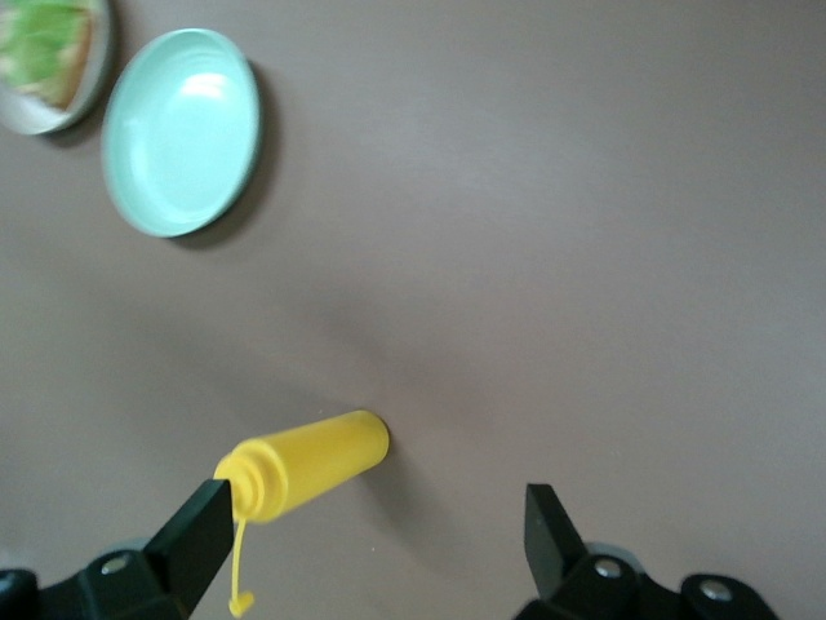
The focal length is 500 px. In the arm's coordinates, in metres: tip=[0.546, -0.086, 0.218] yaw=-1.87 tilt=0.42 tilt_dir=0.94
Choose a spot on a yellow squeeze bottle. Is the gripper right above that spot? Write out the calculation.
Yellow squeeze bottle: pixel (276, 472)
Going straight down, the gripper lands at: (516, 397)
Error right in the picture: about -0.109 m
Error up in the picture: about -0.029 m
Picture right, in the arm's axes = (cos(yaw), sin(yaw)) = (cos(-1.87), sin(-1.87)) = (-0.295, -0.956)
Picture up, in the arm's axes = (-sin(yaw), cos(yaw)) = (0.956, -0.295)
Move = error right * picture right + error up * picture up = -0.109 * (-0.295, -0.956) + (-0.029) * (0.956, -0.295) = (0.004, 0.113) m
Target = tip + move = (0.546, -0.086) + (0.004, 0.113) = (0.550, 0.027) m
Distance to move = sqrt(0.004^2 + 0.113^2) = 0.113 m
Lined up (within 0.02 m)? 0.113 >= 0.02, so no
